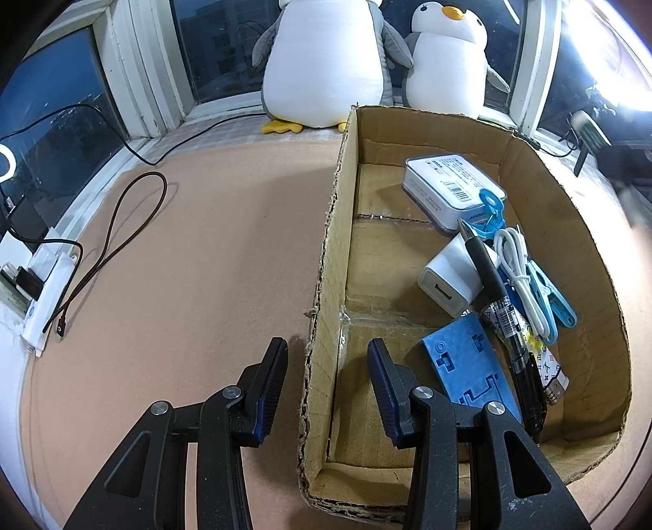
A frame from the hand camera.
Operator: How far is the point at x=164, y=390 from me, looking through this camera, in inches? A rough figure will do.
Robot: 5
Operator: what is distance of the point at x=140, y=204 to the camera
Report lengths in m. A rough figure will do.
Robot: 0.24
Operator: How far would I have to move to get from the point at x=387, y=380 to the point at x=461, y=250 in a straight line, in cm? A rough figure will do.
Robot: 10
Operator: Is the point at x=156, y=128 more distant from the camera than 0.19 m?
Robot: yes
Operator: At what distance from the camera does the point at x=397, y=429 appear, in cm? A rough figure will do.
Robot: 7
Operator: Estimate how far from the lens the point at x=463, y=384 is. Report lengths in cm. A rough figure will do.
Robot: 11
